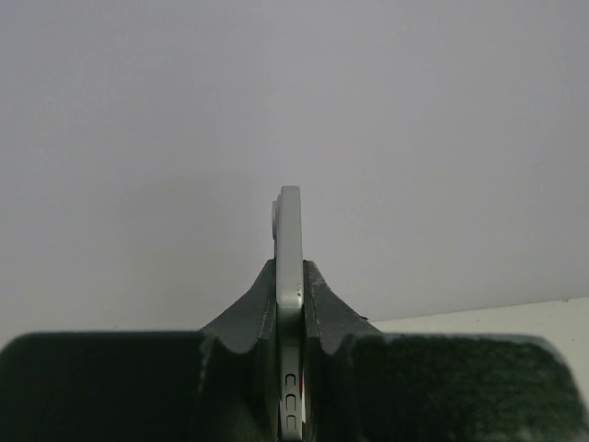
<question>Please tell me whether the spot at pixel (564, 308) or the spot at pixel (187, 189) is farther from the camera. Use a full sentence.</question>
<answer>Out of the spot at pixel (564, 308) and the spot at pixel (187, 189), the one further from the camera is the spot at pixel (564, 308).</answer>
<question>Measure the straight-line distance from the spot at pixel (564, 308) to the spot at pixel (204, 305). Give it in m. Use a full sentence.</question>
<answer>The vector from the spot at pixel (564, 308) to the spot at pixel (204, 305) has a length of 0.446 meters.</answer>
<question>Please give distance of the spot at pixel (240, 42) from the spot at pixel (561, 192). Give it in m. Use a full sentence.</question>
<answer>Going straight from the spot at pixel (240, 42) to the spot at pixel (561, 192) covers 0.314 meters.</answer>
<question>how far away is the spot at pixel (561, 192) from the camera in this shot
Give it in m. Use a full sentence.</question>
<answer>The spot at pixel (561, 192) sits 0.332 meters from the camera.</answer>
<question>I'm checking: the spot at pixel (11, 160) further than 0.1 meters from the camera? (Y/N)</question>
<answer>Y</answer>
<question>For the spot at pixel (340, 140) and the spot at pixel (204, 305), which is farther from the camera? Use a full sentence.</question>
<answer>Out of the spot at pixel (340, 140) and the spot at pixel (204, 305), the one further from the camera is the spot at pixel (204, 305).</answer>
